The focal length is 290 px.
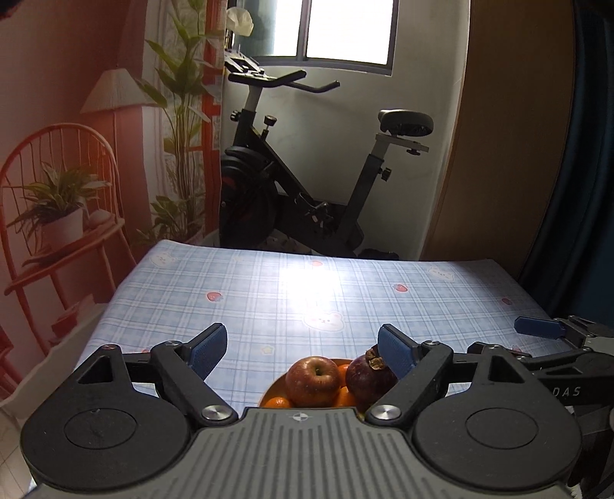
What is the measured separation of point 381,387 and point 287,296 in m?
0.268

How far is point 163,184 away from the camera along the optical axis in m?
0.895

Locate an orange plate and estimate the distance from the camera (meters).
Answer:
(274, 385), 0.308 meters

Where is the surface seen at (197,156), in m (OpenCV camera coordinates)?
(-0.398, -0.400, 0.998)

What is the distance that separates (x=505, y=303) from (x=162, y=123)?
109.1 centimetres

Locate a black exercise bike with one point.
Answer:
(281, 171)

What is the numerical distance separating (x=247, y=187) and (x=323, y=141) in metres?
0.441

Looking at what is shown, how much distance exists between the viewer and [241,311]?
450 millimetres

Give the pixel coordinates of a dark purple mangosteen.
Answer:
[368,378]

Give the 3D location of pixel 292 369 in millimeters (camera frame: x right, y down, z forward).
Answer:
(-9, 117, 298)

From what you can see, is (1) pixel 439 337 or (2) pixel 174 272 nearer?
(1) pixel 439 337

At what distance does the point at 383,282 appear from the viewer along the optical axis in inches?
21.71

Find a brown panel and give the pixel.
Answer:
[510, 134]

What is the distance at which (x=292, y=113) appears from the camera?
128.7 cm

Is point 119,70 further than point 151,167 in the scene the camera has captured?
No

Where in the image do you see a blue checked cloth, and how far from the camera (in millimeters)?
[307,292], 506 millimeters

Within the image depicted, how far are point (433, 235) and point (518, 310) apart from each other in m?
0.316

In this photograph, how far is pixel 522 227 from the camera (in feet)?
1.967

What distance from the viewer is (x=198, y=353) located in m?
0.108

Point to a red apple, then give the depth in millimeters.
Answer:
(313, 381), 285 millimeters

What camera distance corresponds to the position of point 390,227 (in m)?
1.431

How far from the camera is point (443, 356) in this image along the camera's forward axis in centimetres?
8.7

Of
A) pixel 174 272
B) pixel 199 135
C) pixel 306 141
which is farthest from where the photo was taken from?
pixel 306 141
